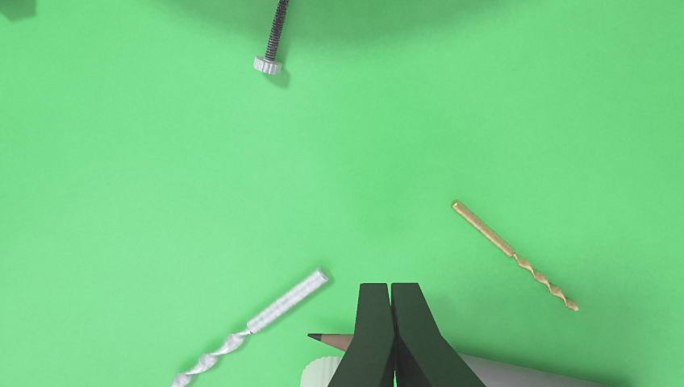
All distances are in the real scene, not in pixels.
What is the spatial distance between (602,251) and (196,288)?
0.133 metres

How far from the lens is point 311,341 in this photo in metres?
0.162

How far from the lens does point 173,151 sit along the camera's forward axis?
0.442ft

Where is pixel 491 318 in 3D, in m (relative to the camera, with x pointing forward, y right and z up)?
(0.155, 0.051, -0.043)

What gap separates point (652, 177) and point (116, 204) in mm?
162

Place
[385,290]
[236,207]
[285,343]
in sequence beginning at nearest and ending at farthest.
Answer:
[385,290] < [236,207] < [285,343]

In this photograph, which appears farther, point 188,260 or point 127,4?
point 188,260

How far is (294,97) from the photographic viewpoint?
127 millimetres

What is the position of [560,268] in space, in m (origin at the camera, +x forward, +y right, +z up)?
(0.146, 0.071, -0.024)

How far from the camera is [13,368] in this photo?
0.173 meters

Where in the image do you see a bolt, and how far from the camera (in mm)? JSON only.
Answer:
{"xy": [273, 43], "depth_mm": 116}

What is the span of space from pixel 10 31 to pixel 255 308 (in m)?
0.108

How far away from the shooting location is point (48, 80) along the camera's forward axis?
12.7 cm

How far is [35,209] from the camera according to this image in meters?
0.144

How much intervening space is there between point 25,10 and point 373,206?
0.109 m

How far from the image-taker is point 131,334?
0.164 m

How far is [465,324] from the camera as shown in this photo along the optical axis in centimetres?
15.7
